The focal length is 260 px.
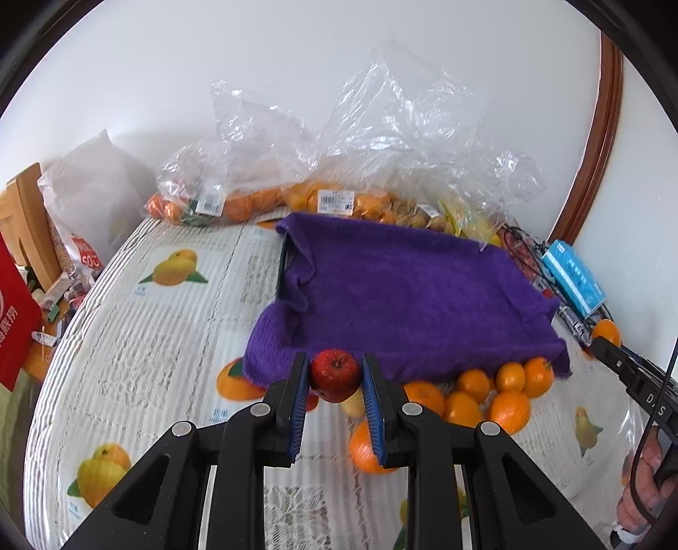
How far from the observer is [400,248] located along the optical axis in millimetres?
347

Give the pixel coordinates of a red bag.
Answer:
(13, 322)

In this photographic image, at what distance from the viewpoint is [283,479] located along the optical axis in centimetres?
13.8

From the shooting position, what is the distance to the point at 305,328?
0.23 metres

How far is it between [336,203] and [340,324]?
0.21m

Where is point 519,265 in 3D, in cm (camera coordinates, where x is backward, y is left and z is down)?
(-36.8, -32.2, -4.9)

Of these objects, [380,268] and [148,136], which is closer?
[380,268]

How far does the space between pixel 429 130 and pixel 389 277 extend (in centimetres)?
17.3

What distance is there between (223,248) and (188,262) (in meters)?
0.05

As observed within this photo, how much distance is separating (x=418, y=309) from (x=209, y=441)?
24.6 cm

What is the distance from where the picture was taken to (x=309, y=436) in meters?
0.17

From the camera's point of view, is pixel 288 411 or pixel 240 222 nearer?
pixel 288 411

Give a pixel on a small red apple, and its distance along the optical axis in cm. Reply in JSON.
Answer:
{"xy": [336, 375], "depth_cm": 10.7}

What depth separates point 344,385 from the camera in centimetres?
10.8

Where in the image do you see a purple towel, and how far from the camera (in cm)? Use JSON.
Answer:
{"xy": [407, 296], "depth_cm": 28.4}

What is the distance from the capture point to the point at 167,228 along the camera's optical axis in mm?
315

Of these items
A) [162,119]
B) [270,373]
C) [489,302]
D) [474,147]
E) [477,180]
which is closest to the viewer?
[270,373]

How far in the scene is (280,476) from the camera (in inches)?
5.49

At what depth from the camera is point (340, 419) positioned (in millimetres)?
179

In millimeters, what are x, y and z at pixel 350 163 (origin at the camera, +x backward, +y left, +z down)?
(-320, -21, -175)

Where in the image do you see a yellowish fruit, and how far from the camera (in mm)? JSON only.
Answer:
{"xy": [354, 408], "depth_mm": 171}
